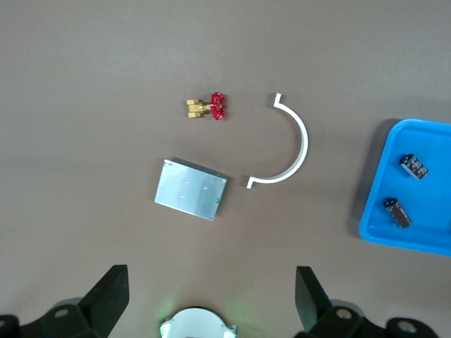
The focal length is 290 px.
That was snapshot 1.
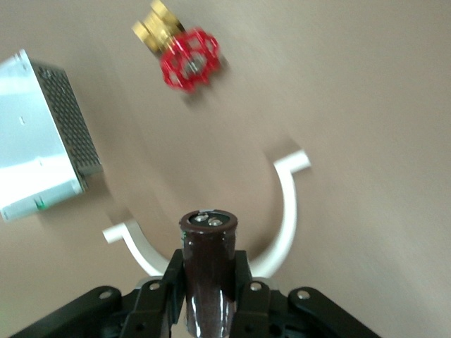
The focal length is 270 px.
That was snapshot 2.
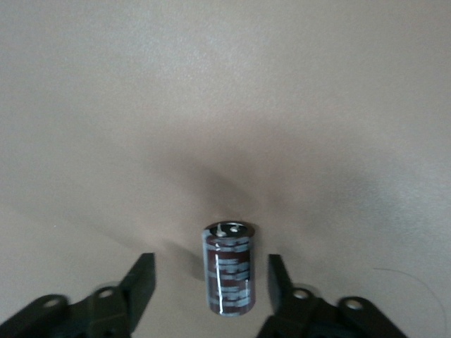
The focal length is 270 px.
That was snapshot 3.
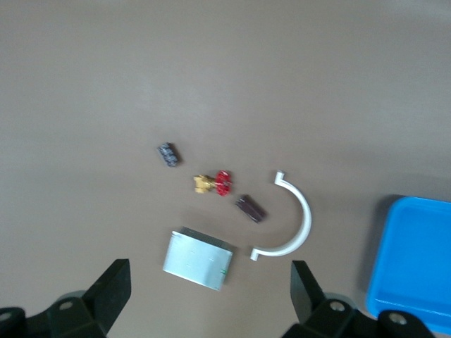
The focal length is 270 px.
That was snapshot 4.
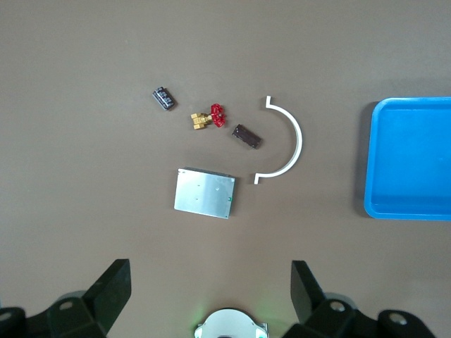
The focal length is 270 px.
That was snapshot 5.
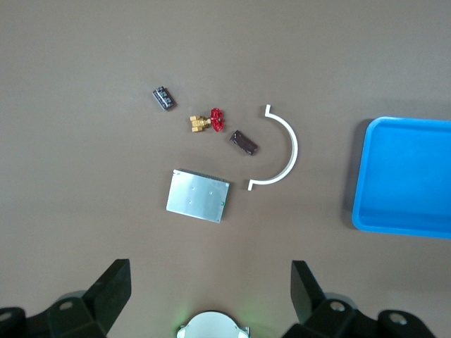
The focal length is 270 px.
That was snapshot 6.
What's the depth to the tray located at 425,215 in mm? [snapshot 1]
589 mm

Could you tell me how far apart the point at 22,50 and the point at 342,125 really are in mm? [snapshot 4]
709 mm

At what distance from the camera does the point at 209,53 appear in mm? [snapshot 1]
546 mm

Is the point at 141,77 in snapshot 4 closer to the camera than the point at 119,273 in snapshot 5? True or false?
false

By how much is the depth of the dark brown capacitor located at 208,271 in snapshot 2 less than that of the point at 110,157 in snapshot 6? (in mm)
527 mm

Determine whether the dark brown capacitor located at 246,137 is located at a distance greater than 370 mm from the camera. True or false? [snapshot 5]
true

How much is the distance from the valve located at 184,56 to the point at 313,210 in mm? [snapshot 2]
163 mm

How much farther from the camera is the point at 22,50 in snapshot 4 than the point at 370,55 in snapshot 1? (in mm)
83 mm

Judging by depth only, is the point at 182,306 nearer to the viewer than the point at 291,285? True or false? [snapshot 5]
false

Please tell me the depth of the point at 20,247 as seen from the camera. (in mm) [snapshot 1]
702 mm

